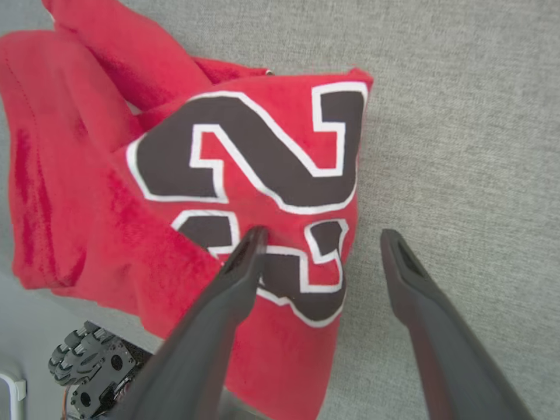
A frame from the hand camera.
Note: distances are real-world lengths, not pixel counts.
1. Can you measure point 406,406 to point 239,63?
approximately 19.8 centimeters
2. Compare the depth of point 113,392 and point 248,254. Which is farther?
point 113,392
3. Camera distance of the garment at 114,192?
approximately 15.2 centimeters
4. between point 168,100 and point 479,261 which is further from camera
point 168,100
5. Could you check if point 406,406 is closer to the camera than 7.1 centimeters? Return a boolean.
false
6. Compute the depth of point 92,237 in camera coordinates.
approximately 16.0 centimeters
